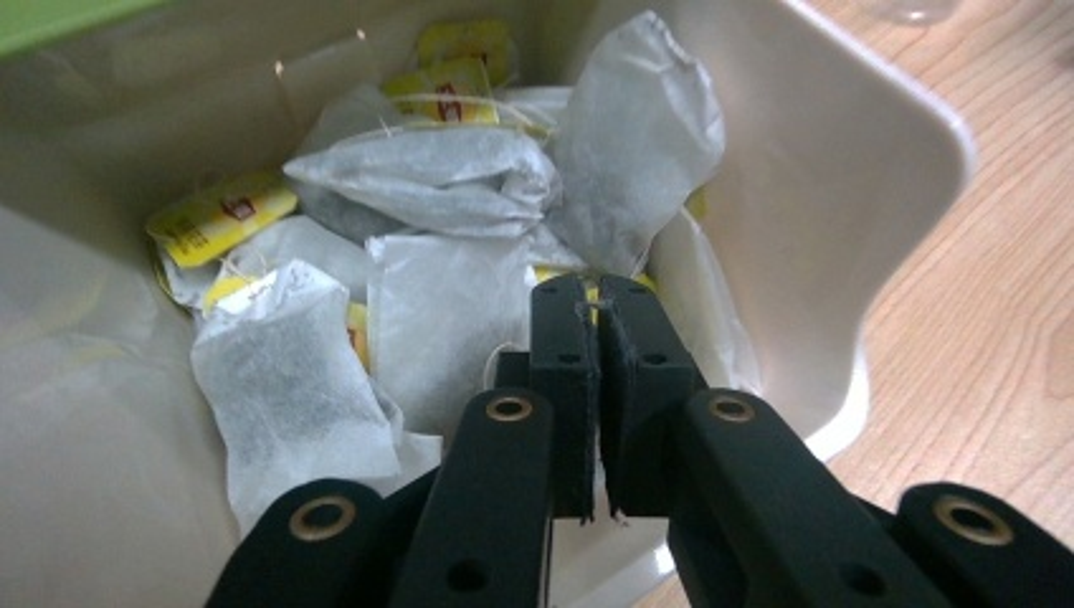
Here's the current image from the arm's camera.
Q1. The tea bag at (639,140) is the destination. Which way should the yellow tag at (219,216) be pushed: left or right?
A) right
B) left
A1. A

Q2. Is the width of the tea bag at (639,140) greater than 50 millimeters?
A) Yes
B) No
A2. B

